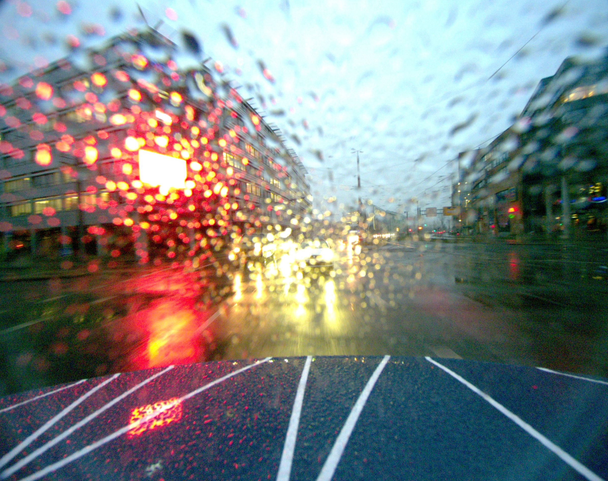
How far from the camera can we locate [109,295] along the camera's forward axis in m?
7.66

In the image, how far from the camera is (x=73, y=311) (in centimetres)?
611

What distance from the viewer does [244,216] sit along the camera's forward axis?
117ft

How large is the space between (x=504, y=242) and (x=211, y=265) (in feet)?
91.2

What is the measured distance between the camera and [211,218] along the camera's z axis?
104ft

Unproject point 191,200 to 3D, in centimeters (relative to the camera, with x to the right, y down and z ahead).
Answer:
(-1389, -489, 2881)

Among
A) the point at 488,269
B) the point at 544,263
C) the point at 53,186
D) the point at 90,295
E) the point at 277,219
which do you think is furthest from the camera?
the point at 277,219

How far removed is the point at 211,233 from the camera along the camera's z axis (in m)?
33.1

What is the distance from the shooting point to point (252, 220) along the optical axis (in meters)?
38.1

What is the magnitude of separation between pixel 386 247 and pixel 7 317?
78.5ft

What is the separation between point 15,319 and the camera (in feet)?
18.4

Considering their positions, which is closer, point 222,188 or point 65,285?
point 65,285

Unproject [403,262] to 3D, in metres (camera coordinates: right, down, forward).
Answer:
(5.28, 1.18, 12.14)

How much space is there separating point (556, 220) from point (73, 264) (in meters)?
73.5

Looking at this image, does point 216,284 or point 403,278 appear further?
point 216,284

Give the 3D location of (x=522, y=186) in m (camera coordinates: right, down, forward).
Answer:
(44.62, -11.11, 45.80)

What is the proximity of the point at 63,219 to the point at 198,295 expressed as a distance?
3337cm

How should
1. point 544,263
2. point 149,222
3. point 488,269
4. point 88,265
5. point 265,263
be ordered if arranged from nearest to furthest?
point 488,269, point 544,263, point 265,263, point 88,265, point 149,222

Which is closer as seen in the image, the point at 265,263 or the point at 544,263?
the point at 544,263

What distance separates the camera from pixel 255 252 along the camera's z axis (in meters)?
13.6

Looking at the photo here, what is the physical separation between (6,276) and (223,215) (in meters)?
20.3

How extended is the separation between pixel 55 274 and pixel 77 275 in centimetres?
138

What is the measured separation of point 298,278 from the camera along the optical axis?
9687mm
